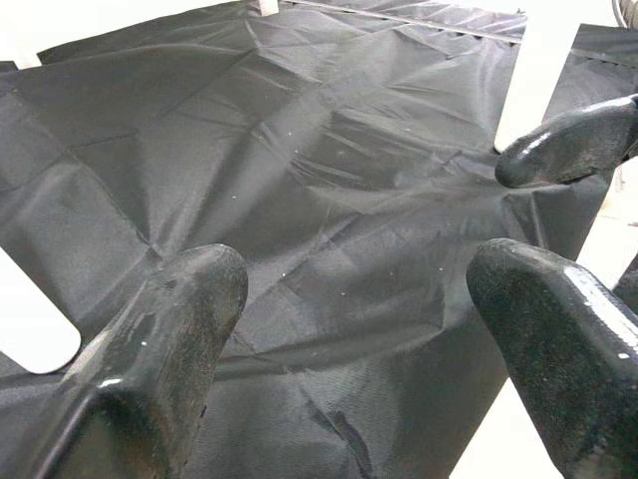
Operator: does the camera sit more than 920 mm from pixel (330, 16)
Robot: nope
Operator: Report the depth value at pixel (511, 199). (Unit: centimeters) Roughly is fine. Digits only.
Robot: 27
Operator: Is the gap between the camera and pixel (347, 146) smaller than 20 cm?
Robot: nope
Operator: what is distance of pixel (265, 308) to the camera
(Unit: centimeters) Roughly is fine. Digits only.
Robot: 22
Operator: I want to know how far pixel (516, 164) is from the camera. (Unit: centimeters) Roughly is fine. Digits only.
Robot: 17
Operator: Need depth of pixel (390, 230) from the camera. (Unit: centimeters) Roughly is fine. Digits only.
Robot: 25
